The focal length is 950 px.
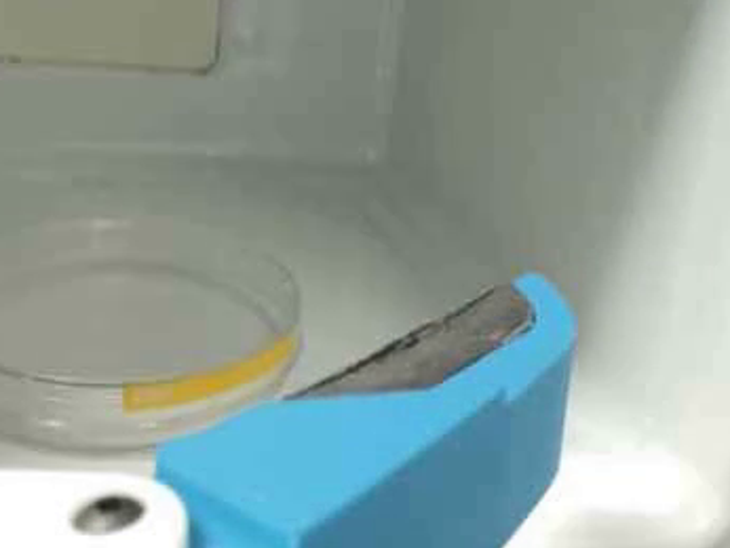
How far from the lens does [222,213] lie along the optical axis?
0.38 m

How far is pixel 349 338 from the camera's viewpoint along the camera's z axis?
306 millimetres

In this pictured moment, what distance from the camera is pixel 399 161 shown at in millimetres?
426

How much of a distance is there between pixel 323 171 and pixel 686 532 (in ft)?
0.82

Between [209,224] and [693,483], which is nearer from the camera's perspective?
[693,483]

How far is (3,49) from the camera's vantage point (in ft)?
1.27

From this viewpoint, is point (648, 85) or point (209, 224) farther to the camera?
point (209, 224)

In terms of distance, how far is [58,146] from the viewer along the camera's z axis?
40.9cm

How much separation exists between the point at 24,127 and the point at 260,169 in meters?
0.10

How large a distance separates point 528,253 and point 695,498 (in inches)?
4.21

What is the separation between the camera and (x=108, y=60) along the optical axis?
0.40 metres

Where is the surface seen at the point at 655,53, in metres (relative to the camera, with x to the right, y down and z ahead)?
(0.075, -0.057, 0.240)

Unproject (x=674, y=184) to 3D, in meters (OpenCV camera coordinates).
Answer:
(0.077, -0.022, 0.234)

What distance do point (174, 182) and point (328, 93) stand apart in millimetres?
80

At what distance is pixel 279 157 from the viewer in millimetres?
438

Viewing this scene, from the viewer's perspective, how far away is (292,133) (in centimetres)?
43.0

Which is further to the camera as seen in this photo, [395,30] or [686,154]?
[395,30]
